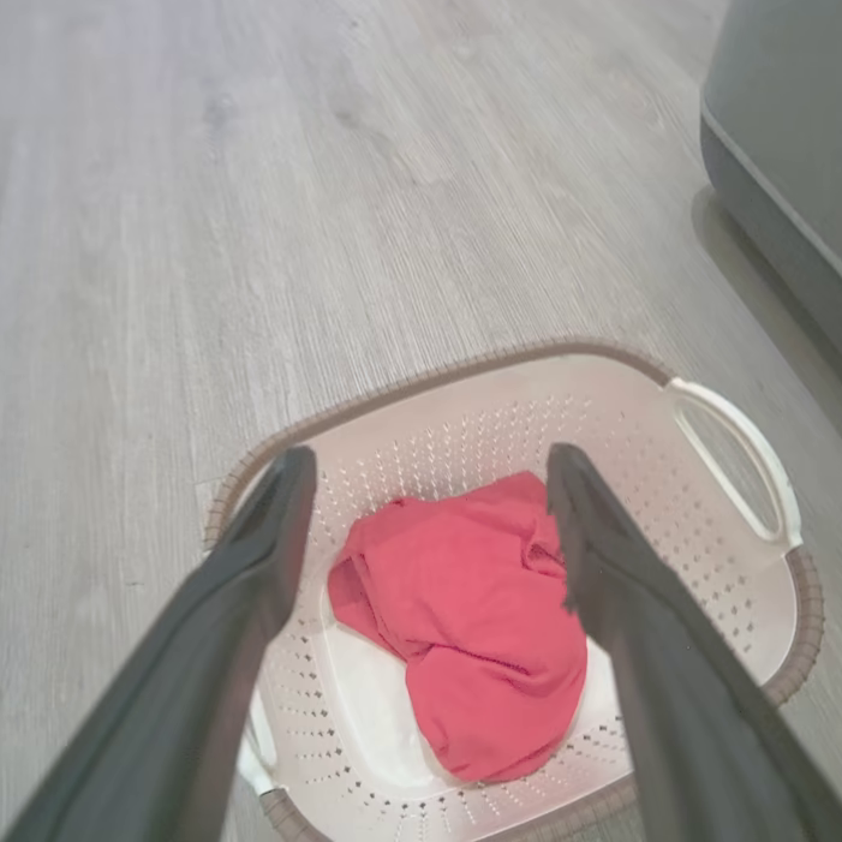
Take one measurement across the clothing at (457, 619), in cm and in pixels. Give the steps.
Physical span ≈ 17.1 cm
Opposite edges: (428, 503), (498, 780)
Span in the image = √((498 − 428)² + (780 − 503)²) = 286 px
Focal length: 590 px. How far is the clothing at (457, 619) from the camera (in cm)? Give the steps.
Depth = focal length × physical span ÷ span in the image = 590 × 17.1 ÷ 286 = 35.3 cm
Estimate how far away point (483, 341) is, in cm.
56.4
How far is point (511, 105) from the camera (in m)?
0.779
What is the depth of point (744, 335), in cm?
56.8
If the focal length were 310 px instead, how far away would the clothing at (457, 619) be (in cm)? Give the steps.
Depth = focal length × physical span ÷ span in the image = 310 × 17.1 ÷ 286 = 18.5 cm
